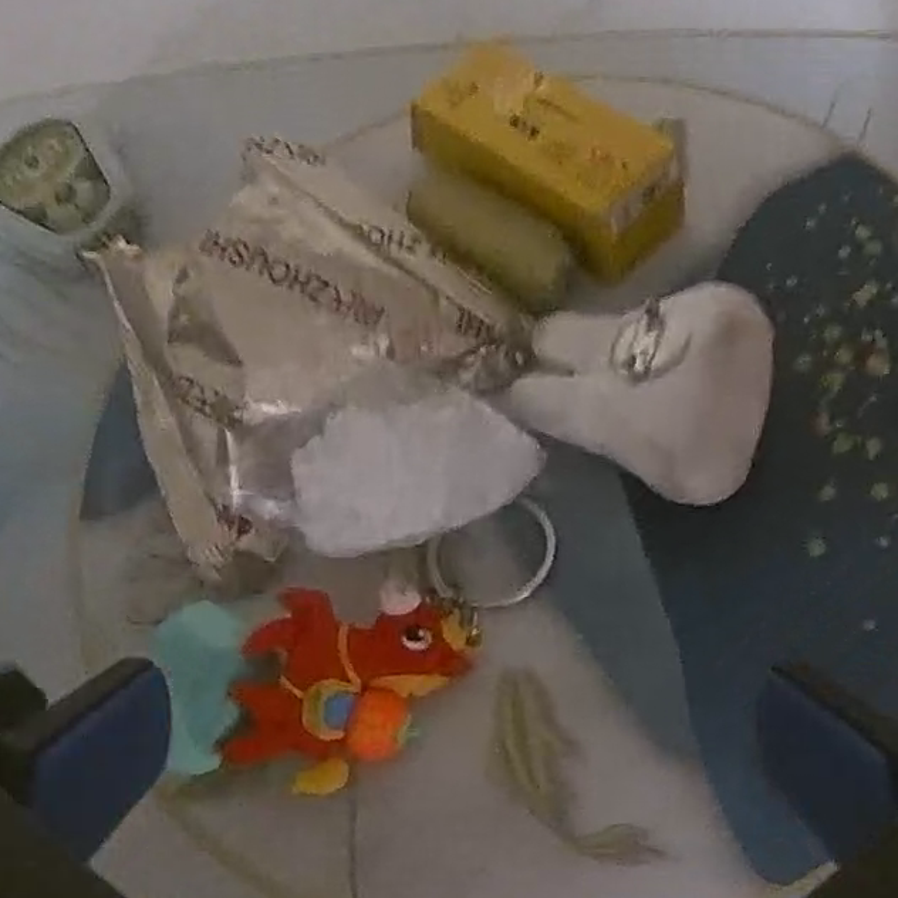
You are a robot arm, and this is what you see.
Along its longest axis, how long is the box located at (495, 117)?
=> 3.1 in
Tell me the distance from the camera to the box located at (495, 117).
=> 10.9 in
